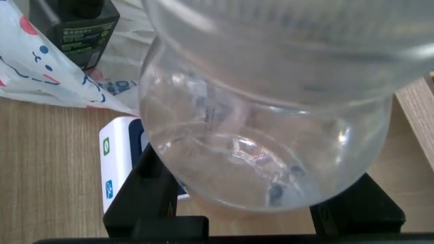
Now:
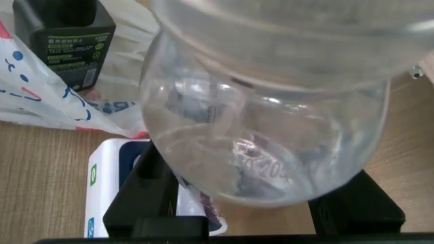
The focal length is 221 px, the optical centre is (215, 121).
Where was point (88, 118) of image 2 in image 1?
[103, 100]
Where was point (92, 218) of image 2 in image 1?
[109, 180]
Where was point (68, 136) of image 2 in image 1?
[78, 113]
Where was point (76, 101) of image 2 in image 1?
[93, 87]
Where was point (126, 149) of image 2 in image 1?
[134, 125]
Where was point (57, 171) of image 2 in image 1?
[73, 144]
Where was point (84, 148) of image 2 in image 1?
[94, 123]
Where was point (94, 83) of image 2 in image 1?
[96, 64]
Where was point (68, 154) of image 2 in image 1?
[80, 129]
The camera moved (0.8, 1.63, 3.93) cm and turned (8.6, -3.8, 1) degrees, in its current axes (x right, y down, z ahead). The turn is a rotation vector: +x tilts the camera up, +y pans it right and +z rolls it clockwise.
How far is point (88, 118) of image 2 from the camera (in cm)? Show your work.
In image 1: (103, 100)
Lens distortion: small
With the camera's turn undone = (103, 100) rotated by (-8.6, 3.8, -1) degrees = (121, 135)
Shift in x = 121 − 88 = 33 px
Pixels from centre = 121 − 215 = -94 px
Depth = (focal length × move right − pixels from centre × move ahead) ÷ shift = (221 × 0.8 − (-94) × 3.93) ÷ 33 = (176.8 − (-369.42)) ÷ 33 = 546.22 ÷ 33 = 16.6 cm
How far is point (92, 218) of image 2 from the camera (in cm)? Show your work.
In image 1: (109, 180)
Lens distortion: small
With the camera's turn undone = (109, 180) rotated by (-8.6, 3.8, -1) degrees = (123, 217)
Shift in x = 123 − 92 = 31 px
Pixels from centre = 123 − 215 = -92 px
Depth = (focal length × move right − pixels from centre × move ahead) ÷ shift = (221 × 0.8 − (-92) × 3.93) ÷ 31 = (176.8 − (-361.56)) ÷ 31 = 538.36 ÷ 31 = 17.4 cm
